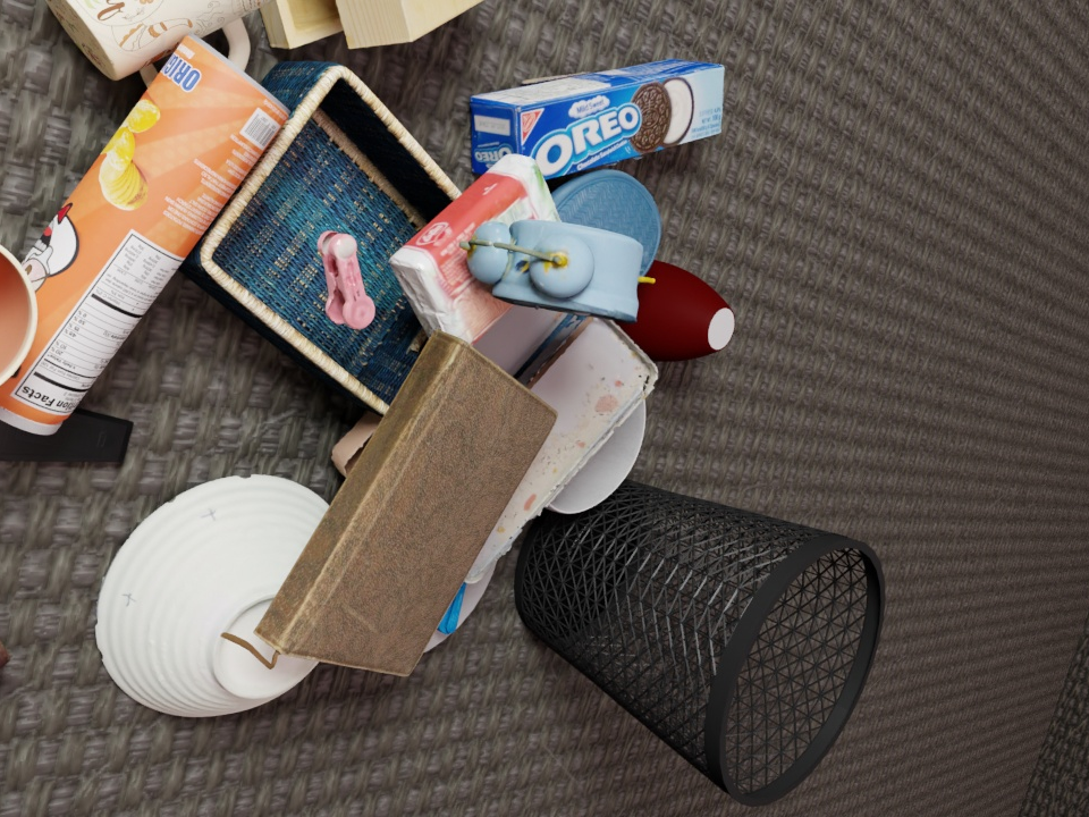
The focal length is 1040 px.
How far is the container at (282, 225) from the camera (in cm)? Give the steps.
Opposite edges: (380, 99), (275, 344)
True size: about 16.7 cm
Size in pixels = sqrt((380 - 275)^2 + (344 - 99)^2) = 267 px
Distance from the camera = focal length * true size / size in pixels = 1040 * 16.7 / 267 = 65.0 cm
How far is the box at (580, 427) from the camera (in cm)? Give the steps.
Opposite edges: (657, 371), (463, 581)
True size: about 20.4 cm
Size in pixels = sqrt((657 - 463)^2 + (581 - 371)^2) = 286 px
Distance from the camera = focal length * true size / size in pixels = 1040 * 20.4 / 286 = 74.2 cm
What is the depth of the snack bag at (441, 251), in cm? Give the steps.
Opposite edges: (415, 314), (550, 192)
True size: about 11.5 cm
Size in pixels = sqrt((550 - 415)^2 + (314 - 192)^2) = 182 px
Distance from the camera = focal length * true size / size in pixels = 1040 * 11.5 / 182 = 65.7 cm
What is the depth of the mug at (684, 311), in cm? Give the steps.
Opposite edges: (638, 286), (730, 341)
True size: about 9.2 cm
Size in pixels = sqrt((730 - 638)^2 + (341 - 286)^2) = 107 px
Distance from the camera = focal length * true size / size in pixels = 1040 * 9.2 / 107 = 89.4 cm
